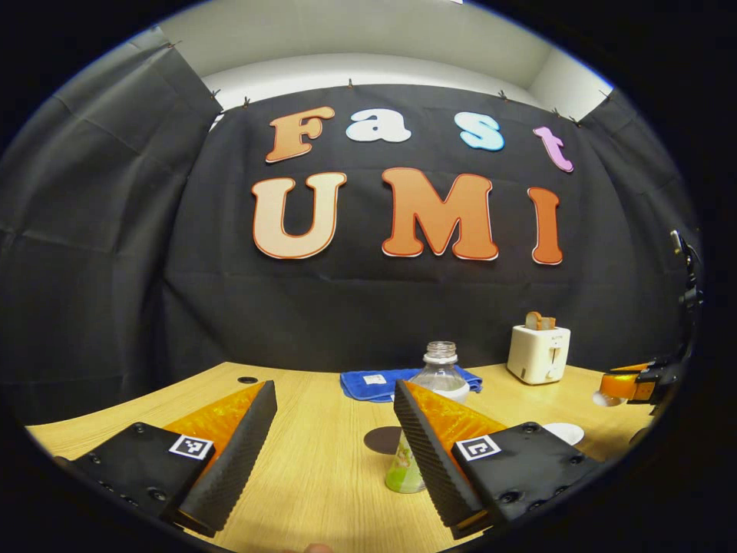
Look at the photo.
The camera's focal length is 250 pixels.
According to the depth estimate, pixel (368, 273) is 67.5 centimetres from the camera.
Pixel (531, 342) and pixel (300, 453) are 59.0 centimetres apart.
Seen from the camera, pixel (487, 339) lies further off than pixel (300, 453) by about 44.3 centimetres.
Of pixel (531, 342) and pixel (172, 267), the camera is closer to pixel (531, 342).
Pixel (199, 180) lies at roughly 68.4 centimetres from the camera.
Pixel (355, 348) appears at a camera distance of 67.0 centimetres.
